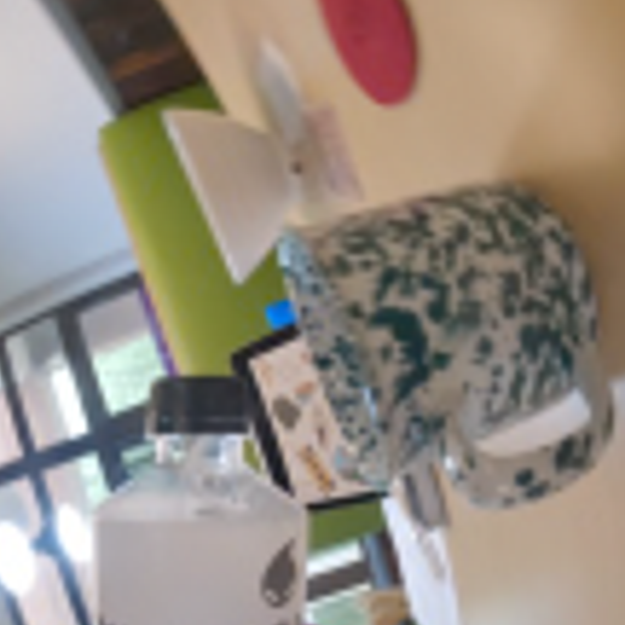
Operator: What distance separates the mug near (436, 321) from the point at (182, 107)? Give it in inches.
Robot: 57.2 inches
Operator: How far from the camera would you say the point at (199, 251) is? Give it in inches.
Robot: 51.4 inches
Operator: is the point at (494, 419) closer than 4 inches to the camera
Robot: No
